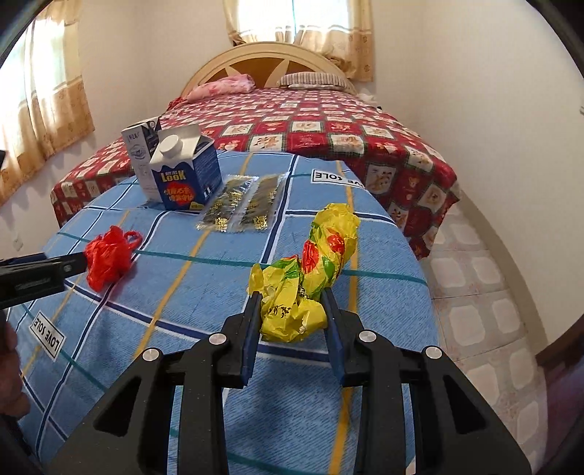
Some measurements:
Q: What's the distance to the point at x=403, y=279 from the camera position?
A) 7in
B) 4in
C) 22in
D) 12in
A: A
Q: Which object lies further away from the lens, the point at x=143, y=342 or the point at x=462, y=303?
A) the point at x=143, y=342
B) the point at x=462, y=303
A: B
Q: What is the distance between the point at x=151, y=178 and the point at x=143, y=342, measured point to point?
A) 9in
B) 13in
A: A
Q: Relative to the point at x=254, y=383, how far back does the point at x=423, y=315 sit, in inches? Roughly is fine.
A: 1in
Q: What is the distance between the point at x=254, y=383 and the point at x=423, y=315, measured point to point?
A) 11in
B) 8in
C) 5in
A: C
